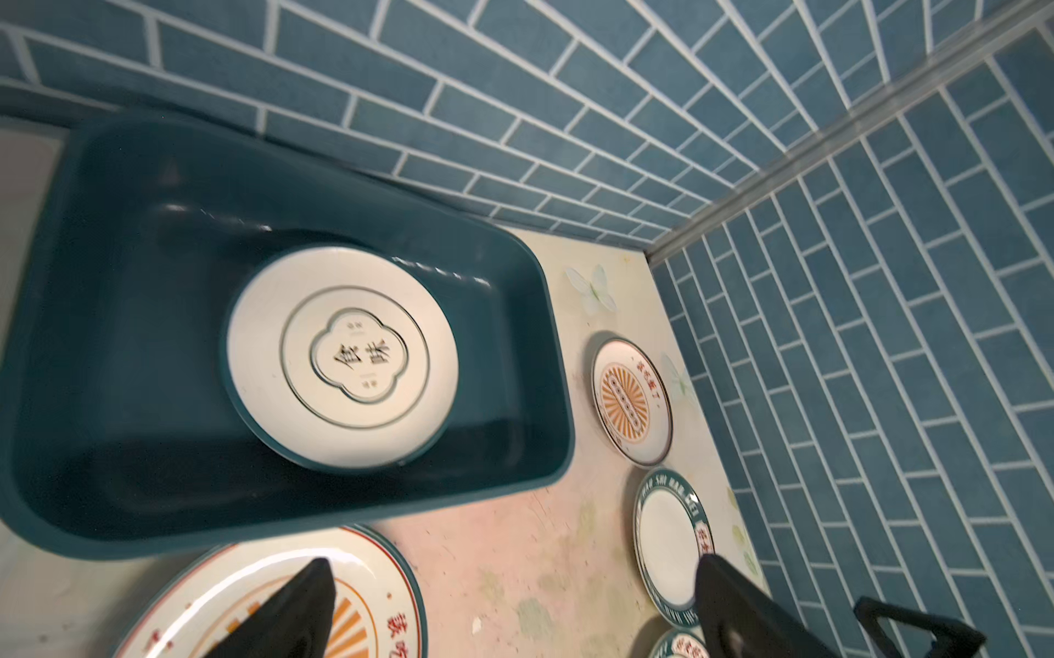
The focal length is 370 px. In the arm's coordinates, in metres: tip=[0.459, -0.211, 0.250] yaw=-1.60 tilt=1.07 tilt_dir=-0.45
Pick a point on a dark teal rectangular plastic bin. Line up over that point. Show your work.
Dark teal rectangular plastic bin: pixel (137, 469)
Spot straight below the gripper: (310, 564)
Error right in the image ≈ -0.109 m
Error up in the image ≈ 0.050 m
Image right, in the arm's axes = (cos(yaw), sin(yaw)) = (cos(-1.60), sin(-1.60)) = (-0.029, -1.000)
Image up, in the arm's axes = (-sin(yaw), cos(yaw)) = (1.000, -0.029)
Move = error right × image right + error up × image up = -0.109 × (-0.029, -1.000) + 0.050 × (1.000, -0.029) = (0.053, 0.108) m
Target = tip + move = (0.459, -0.211) + (0.053, 0.108) = (0.512, -0.103) m
Length of the move = √(0.053² + 0.108²) = 0.120 m
Lined up already (within 0.02 m)? 0.120 ≥ 0.02, so no
